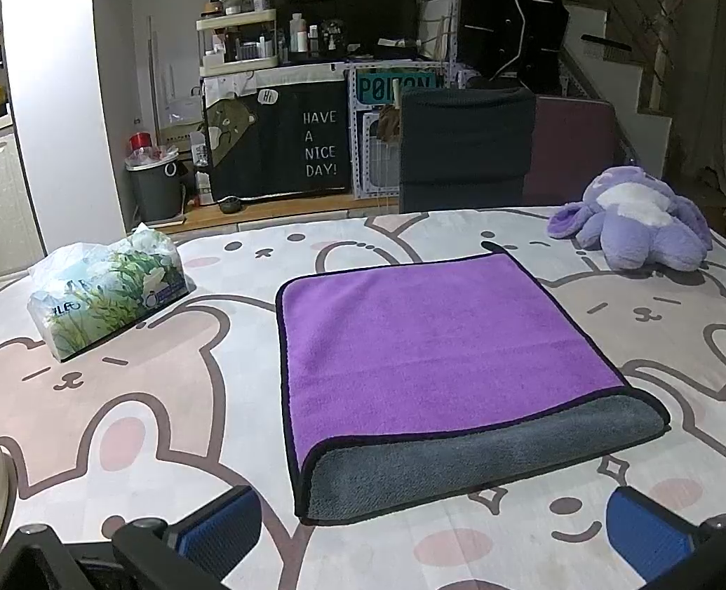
| point (x=428, y=108) distance to camera | 4 ft. |
| depth of point (x=362, y=62) | 7 ft. |
| proximity winner point (x=189, y=111) vs point (x=542, y=576) | Point (x=542, y=576). |
| depth reading for point (x=351, y=31) | 7 ft. |
